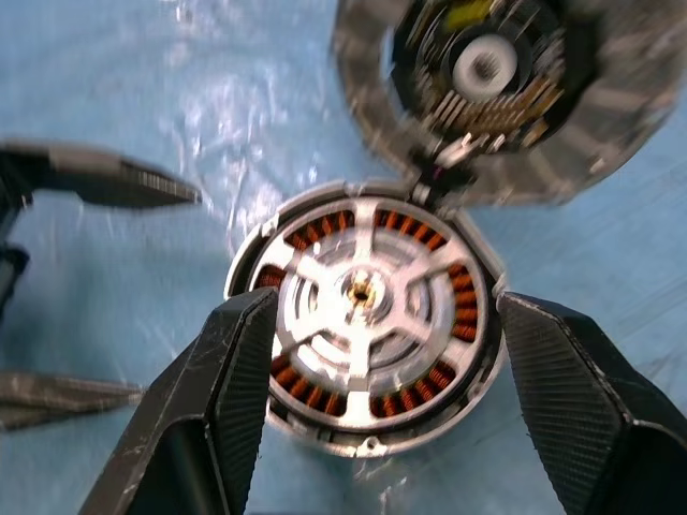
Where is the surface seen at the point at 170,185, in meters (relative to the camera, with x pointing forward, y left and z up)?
(0.163, 0.065, 0.028)

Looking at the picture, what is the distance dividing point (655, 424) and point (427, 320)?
81 millimetres

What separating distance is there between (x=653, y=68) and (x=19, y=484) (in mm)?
237

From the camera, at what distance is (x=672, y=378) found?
14.3cm

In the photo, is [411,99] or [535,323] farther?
[411,99]

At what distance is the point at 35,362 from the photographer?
178mm

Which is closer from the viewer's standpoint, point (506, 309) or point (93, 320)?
point (506, 309)

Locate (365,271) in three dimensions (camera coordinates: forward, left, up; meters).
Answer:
(0.145, -0.010, -0.005)

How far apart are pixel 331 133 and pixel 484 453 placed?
160 millimetres

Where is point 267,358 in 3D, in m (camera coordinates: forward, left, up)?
(0.094, 0.015, -0.022)

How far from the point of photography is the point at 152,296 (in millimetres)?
187

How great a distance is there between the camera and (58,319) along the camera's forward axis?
18.7 cm

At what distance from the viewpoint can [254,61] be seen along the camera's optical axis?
25.2 centimetres

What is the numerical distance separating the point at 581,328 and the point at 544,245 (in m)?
0.107

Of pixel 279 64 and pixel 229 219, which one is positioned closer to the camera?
pixel 229 219

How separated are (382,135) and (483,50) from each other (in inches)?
1.56

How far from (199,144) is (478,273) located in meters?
0.163

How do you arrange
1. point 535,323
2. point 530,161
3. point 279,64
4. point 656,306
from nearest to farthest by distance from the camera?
point 535,323, point 530,161, point 656,306, point 279,64

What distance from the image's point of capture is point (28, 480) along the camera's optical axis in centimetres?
15.5

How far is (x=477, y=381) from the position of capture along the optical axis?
126 millimetres

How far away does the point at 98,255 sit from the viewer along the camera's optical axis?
202 millimetres

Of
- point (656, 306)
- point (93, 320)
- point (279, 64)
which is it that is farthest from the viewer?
point (279, 64)

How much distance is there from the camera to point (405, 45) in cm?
12.1
